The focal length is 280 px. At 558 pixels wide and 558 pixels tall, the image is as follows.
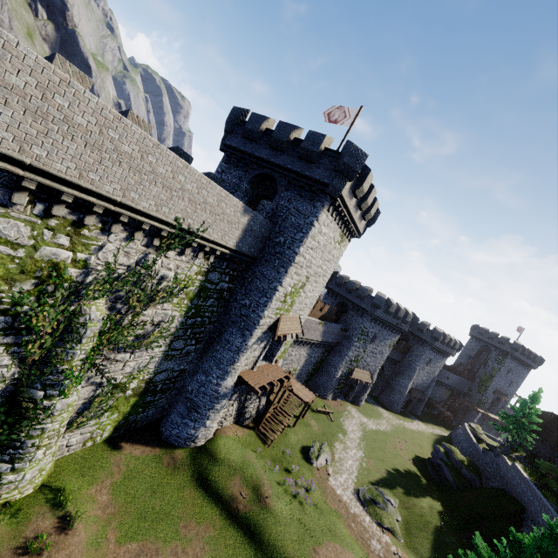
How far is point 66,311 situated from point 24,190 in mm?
4752

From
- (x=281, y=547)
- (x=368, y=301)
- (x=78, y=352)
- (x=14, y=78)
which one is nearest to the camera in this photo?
(x=14, y=78)

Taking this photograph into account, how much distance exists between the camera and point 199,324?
61.7 ft

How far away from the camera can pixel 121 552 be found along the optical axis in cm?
1265

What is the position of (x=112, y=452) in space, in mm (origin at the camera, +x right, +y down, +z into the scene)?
(-9837, 10248, 16438)

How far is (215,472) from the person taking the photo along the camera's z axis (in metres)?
18.4

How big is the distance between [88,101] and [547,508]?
40243 mm

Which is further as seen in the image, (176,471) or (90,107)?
(176,471)

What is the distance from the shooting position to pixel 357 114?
19.9m

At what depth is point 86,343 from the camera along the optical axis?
38.8 feet

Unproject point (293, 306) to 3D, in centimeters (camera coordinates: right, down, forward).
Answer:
(118, 225, 2288)

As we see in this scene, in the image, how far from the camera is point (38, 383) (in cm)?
1107

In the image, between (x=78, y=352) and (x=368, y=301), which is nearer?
(x=78, y=352)

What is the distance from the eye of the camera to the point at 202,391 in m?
19.0

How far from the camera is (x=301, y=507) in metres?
19.4

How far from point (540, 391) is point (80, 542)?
48594mm

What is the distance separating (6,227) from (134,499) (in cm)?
1516

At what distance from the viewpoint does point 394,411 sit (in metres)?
51.7

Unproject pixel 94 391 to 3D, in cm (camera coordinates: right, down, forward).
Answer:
(-944, 578, 1428)

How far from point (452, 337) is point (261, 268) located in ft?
161

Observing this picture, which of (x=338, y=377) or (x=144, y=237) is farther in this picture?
(x=338, y=377)

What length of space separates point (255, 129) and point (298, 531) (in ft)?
87.8

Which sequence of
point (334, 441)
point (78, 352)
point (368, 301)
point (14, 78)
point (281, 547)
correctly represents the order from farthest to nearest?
point (368, 301), point (334, 441), point (281, 547), point (78, 352), point (14, 78)
